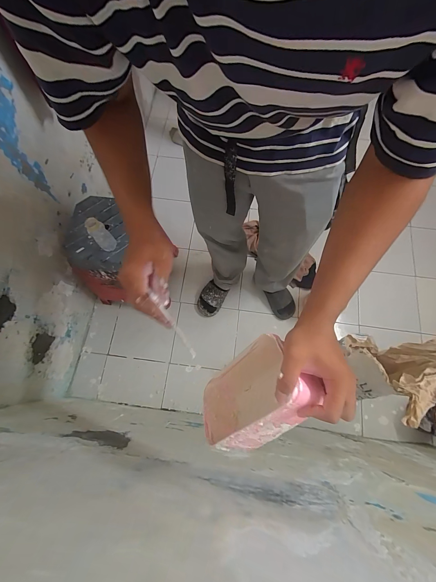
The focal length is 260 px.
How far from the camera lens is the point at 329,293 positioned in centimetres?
34.2

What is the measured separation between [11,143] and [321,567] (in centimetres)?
111.9

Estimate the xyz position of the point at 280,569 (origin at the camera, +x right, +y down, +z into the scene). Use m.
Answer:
(0.064, 0.284, 0.262)

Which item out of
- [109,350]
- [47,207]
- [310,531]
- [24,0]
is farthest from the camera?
[109,350]

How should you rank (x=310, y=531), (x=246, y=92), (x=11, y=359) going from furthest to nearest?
(x=11, y=359)
(x=310, y=531)
(x=246, y=92)

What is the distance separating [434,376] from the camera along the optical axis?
2.195ft

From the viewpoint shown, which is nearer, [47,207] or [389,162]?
[389,162]

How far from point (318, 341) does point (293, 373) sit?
5.7 centimetres

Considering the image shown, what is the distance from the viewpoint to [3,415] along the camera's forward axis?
2.565ft

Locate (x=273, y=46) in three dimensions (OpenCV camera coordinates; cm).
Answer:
(4.5, -20.1, 21.1)

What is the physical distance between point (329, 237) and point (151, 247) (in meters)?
0.260

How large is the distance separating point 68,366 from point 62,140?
912 millimetres

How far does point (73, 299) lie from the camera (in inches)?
43.25

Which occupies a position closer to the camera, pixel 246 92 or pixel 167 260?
pixel 246 92

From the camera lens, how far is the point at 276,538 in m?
0.316

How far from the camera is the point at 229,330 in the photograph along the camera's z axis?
1263 millimetres

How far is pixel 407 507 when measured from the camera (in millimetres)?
460

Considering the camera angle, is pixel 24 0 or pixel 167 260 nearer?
pixel 24 0

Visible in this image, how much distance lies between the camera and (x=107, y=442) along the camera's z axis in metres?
0.584

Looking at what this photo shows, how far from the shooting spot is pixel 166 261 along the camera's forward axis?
15.10 inches

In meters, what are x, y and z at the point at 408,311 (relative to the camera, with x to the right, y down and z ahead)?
(0.969, 0.103, 1.304)

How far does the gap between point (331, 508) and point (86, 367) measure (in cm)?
110.3

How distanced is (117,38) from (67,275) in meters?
0.983
